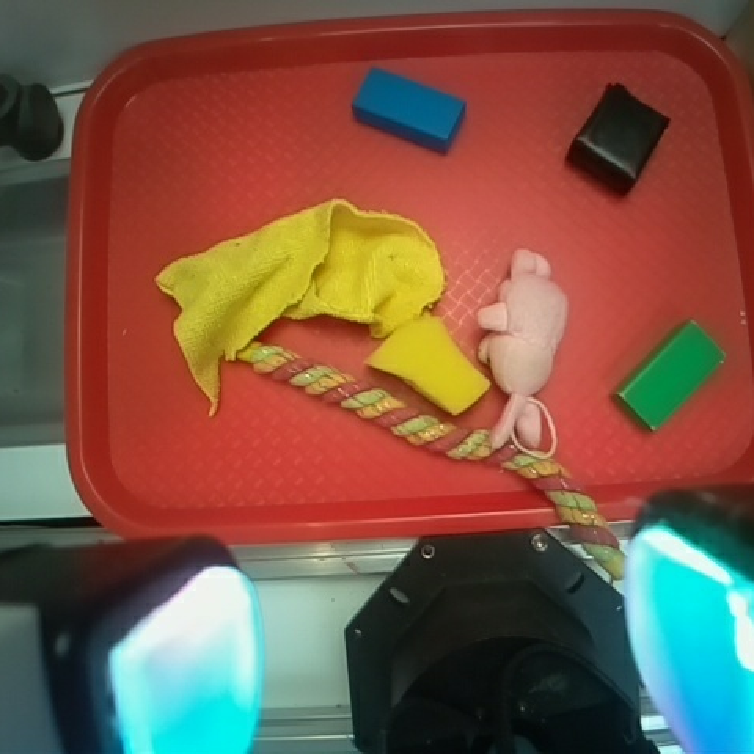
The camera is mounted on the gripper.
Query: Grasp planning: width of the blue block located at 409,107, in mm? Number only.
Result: 34
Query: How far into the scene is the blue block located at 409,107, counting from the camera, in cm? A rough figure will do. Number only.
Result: 29
